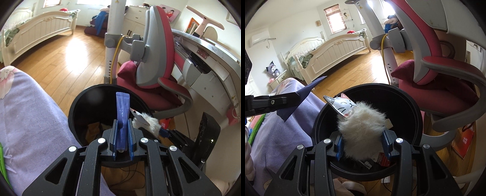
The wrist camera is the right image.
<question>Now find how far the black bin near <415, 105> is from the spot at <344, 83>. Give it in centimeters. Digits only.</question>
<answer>122.5</answer>
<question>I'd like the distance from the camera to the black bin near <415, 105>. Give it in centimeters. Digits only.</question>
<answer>19.4</answer>
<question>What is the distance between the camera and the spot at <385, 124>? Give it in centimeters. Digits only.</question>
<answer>10.2</answer>
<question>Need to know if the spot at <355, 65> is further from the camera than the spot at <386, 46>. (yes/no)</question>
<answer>yes</answer>
